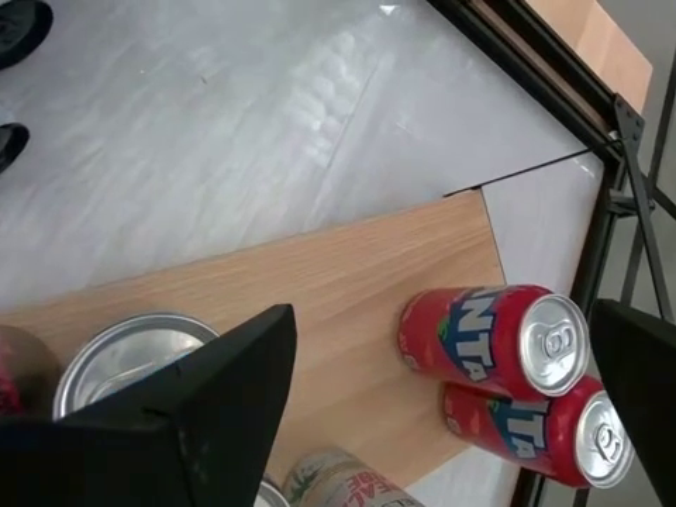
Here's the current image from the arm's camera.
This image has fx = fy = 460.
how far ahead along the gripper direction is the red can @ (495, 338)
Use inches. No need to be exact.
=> 5
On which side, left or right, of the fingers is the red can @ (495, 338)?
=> right
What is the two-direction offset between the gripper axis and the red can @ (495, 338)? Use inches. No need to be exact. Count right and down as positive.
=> (2, 3)
